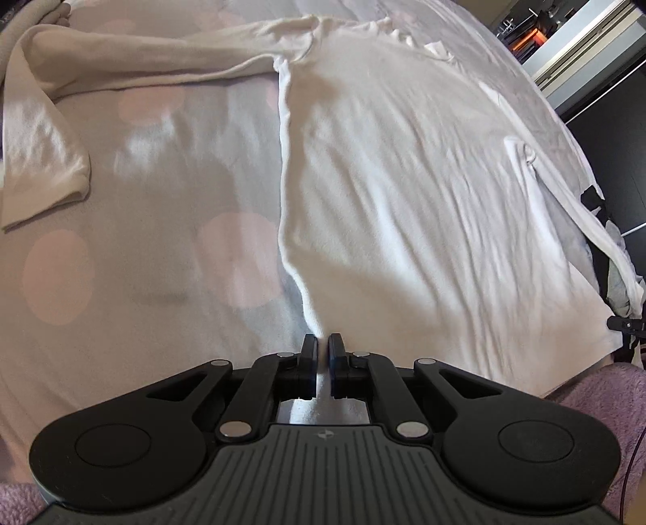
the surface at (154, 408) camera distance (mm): 61
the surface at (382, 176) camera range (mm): 280
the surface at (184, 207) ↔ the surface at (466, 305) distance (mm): 263
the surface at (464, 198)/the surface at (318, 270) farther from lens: surface at (464, 198)
